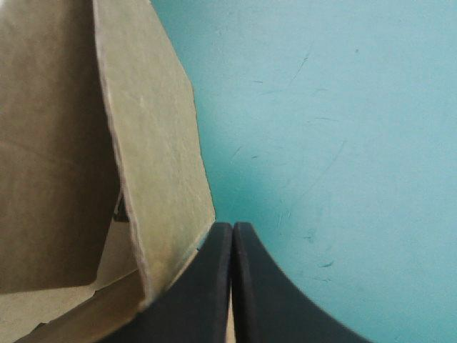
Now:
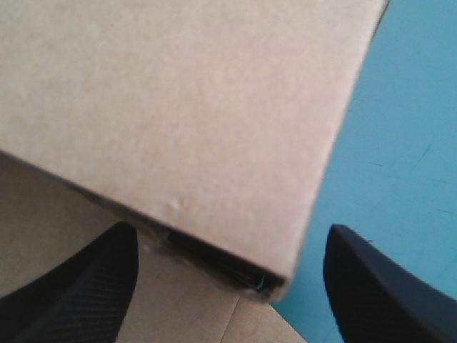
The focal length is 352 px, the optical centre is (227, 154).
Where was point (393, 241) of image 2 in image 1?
[276, 156]
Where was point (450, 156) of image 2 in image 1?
[327, 63]
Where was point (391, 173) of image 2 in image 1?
[272, 89]
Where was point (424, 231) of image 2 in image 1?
[304, 142]
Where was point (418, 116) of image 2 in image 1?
[296, 24]
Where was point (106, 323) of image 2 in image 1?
on the gripper
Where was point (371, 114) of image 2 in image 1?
[249, 29]
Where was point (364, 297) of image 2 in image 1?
on the gripper
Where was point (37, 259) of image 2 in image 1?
out of view
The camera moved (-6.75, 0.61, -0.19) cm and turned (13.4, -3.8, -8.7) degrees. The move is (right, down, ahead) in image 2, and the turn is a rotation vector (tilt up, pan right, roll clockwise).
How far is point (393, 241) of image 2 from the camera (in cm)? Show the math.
In image 1: (276, 156)
Lens distortion: small
With the camera's turn undone = (276, 156) rotated by (-13.4, 3.8, 8.7) degrees = (295, 250)
Disparity in x = 295 - 393 = -98 px
Pixels from centre = 295 - 227 = 68 px
Depth = (focal length * move right - pixels from centre * move ahead) / disparity = (352 * (-6.75) - 68 * (-0.19)) / (-98) = (-2376 - (-12.92)) / (-98) = -2363.08 / (-98) = 24.1 cm
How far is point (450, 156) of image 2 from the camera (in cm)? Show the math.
In image 1: (327, 63)
Lens distortion: small
With the camera's turn undone = (327, 63) rotated by (-13.4, 3.8, 8.7) degrees = (356, 164)
Disparity in x = 356 - 450 = -94 px
Pixels from centre = 356 - 227 = 129 px
Depth = (focal length * move right - pixels from centre * move ahead) / disparity = (352 * (-6.75) - 129 * (-0.19)) / (-94) = (-2376 - (-24.51)) / (-94) = -2351.49 / (-94) = 25.0 cm
